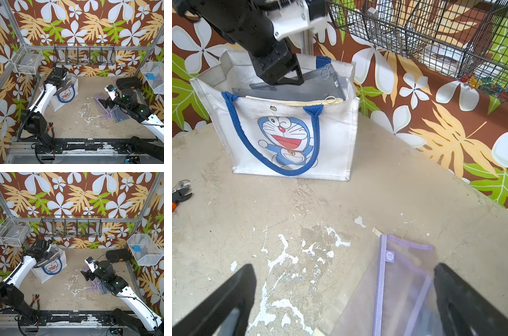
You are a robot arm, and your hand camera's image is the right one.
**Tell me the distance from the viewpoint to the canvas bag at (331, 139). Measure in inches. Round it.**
17

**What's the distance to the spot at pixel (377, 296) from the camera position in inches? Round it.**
14

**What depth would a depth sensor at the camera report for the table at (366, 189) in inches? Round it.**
20

